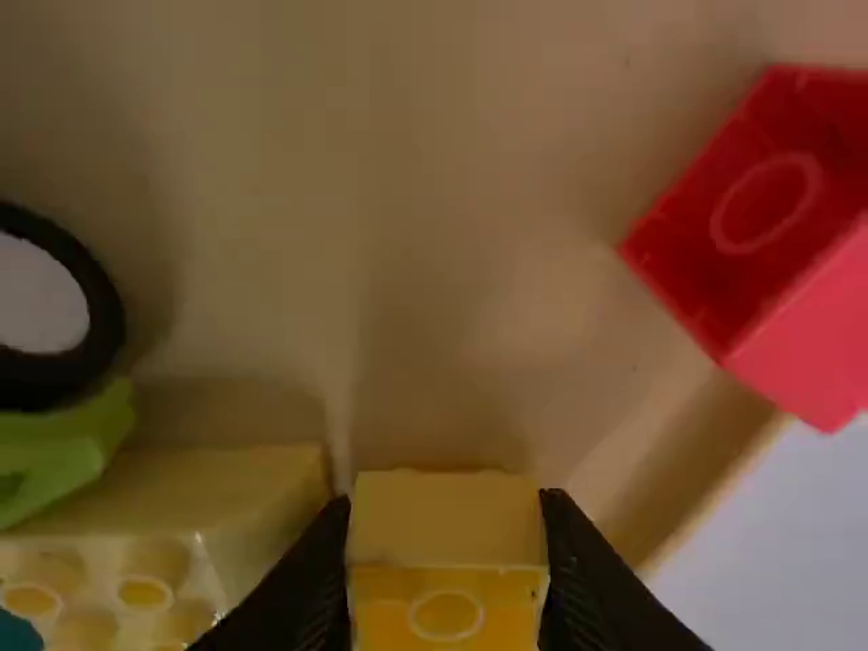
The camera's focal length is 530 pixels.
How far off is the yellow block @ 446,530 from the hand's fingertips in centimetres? around 1.8 centimeters
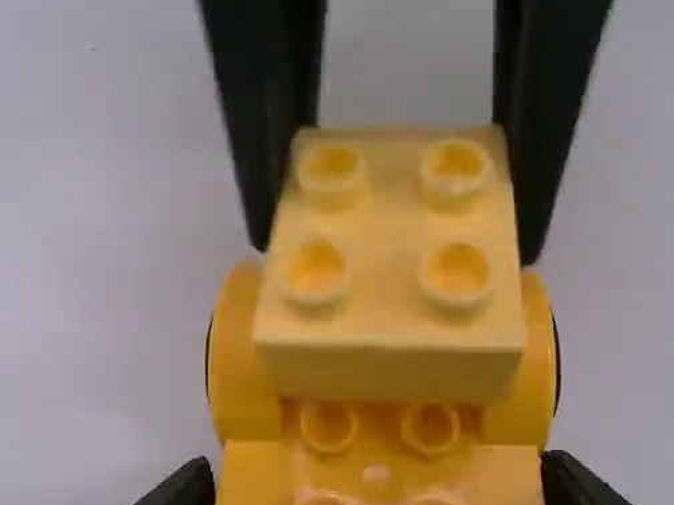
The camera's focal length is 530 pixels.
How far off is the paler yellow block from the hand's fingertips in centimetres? around 4.7 centimeters
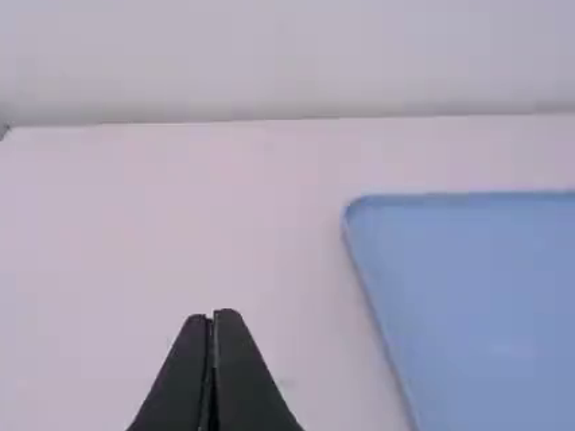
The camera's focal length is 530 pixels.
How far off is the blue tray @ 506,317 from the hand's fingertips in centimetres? around 32.0 centimeters
